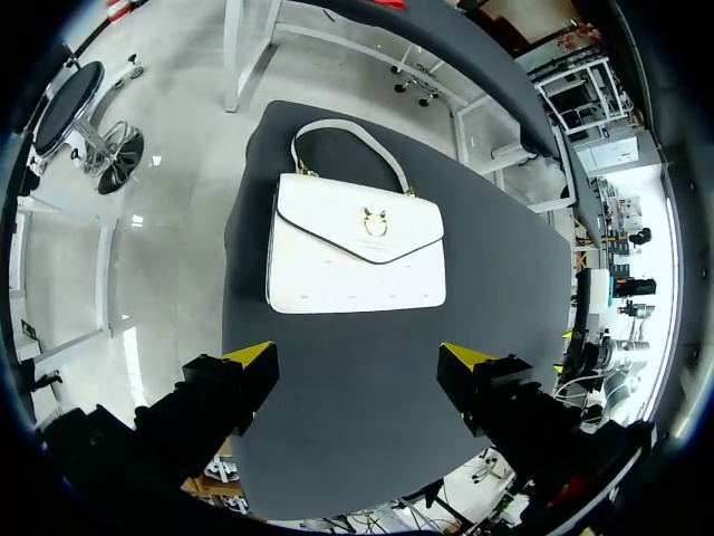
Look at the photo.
Q1. Depth comparison between point column 177, row 370 and point column 343, row 329: which is farther?
A1. point column 177, row 370

Q2. Tell me the distance between the camera and point column 190, row 262. Answer in centimetres.
A2. 80.9

Q3. Does point column 433, row 319 fall at a range of less than 80 centimetres from the camera?
A3. Yes

